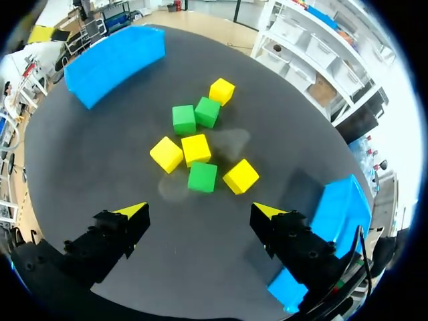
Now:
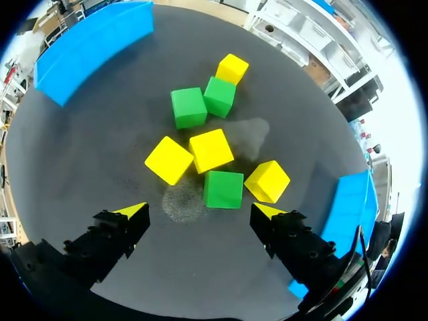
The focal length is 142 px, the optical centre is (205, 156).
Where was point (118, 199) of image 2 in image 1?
[125, 181]
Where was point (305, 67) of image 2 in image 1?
[312, 86]
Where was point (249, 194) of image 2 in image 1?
[226, 187]
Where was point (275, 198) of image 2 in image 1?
[244, 190]
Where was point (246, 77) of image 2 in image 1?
[235, 97]
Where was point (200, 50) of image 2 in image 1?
[200, 74]
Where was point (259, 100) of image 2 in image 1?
[244, 115]
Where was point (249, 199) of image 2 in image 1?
[227, 191]
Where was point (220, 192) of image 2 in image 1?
[198, 177]
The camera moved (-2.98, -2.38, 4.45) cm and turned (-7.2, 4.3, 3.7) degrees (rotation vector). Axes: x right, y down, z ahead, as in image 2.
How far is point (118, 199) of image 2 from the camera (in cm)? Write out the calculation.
Same point in image 1: (125, 181)
Lens distortion: too large to triangulate
Depth by eye ≈ 12.1 cm
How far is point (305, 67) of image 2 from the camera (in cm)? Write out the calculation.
Same point in image 1: (312, 86)
Lens distortion: too large to triangulate
Depth by eye ≈ 96.6 cm
